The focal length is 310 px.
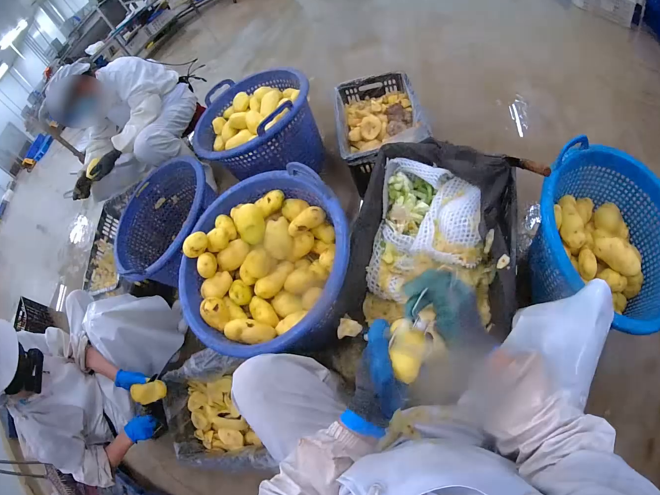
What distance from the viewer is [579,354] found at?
0.313m

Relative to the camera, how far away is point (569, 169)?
1.743ft

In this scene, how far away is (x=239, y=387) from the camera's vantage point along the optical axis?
1.527 feet

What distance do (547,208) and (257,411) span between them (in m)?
0.679

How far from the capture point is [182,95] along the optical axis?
44.02 inches

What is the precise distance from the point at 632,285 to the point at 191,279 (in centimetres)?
114.9

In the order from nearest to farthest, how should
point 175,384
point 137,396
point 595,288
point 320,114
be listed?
1. point 595,288
2. point 137,396
3. point 175,384
4. point 320,114

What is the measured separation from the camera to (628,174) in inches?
18.52

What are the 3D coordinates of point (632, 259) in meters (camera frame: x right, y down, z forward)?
(0.743, 0.012, 0.471)

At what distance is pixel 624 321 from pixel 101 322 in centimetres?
128.3

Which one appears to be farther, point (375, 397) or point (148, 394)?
point (148, 394)

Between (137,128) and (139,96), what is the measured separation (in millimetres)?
135

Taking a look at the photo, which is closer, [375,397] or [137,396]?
[375,397]

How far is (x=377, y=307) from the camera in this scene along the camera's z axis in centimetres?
75.3

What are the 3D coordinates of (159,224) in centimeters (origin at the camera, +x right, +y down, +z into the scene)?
(-69.7, -10.0, 109.8)

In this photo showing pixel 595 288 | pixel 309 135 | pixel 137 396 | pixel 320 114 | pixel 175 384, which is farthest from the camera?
pixel 320 114

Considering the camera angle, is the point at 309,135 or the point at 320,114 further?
the point at 320,114

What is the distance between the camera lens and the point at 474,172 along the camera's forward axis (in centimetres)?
61.0

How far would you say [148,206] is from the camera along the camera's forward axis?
102.8cm

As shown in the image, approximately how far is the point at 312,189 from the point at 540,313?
0.539 m

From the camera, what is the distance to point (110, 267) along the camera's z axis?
1.105 meters

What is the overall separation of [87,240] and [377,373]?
2.245 meters

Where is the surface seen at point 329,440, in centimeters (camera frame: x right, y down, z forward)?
(-0.5, 23.1, 31.4)
